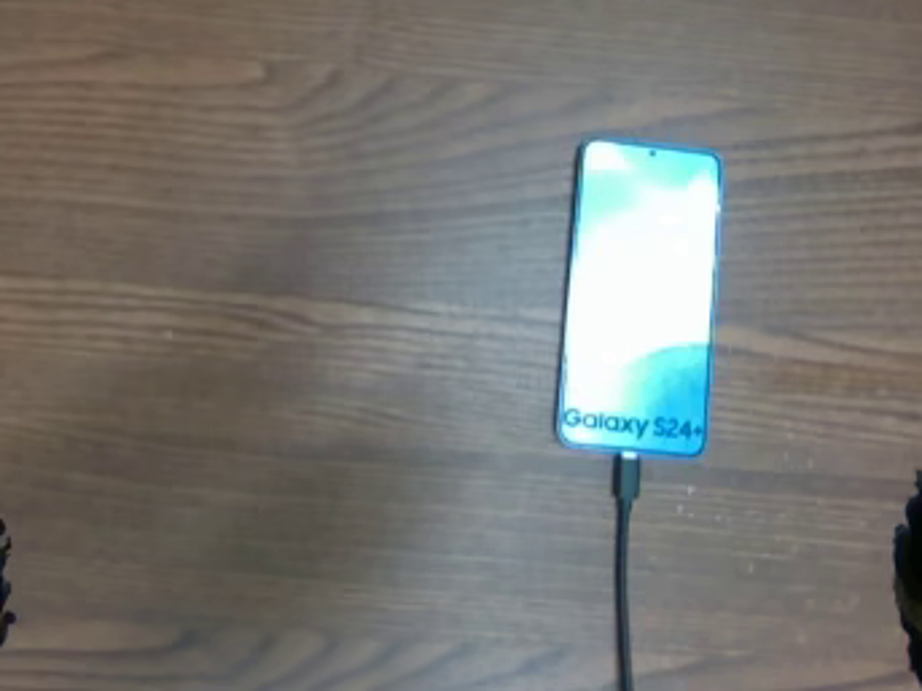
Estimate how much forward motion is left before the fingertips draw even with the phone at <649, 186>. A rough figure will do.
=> 345 millimeters
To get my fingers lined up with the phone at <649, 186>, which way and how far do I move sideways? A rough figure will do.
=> 112 millimeters to the right
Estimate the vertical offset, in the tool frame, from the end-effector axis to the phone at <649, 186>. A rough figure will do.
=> 110 millimeters down
